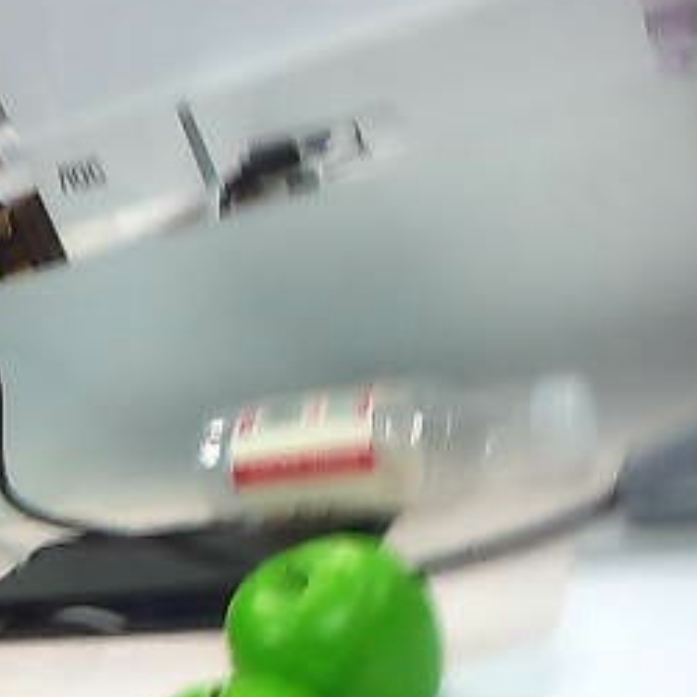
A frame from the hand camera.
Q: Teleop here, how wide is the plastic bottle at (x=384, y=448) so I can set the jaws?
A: Just about 0.065 m.
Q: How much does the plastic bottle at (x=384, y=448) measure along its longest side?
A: It comes to about 0.207 m.
